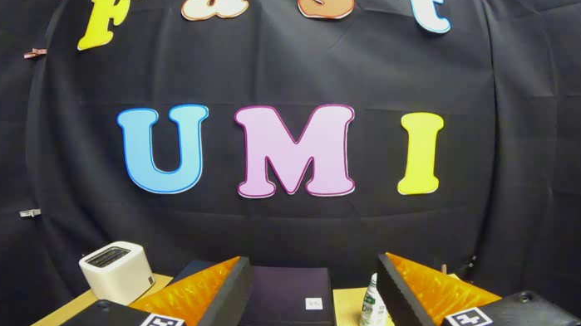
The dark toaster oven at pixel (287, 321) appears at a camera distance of 37.7 cm.
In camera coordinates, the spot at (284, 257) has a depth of 87.2 cm.
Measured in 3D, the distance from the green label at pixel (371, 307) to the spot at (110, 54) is 125.3 cm.
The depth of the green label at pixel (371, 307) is 51.3 cm.
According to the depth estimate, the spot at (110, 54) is 80.7 cm from the camera.
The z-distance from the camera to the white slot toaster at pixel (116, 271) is 56.5 cm.
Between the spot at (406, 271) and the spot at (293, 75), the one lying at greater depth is the spot at (293, 75).
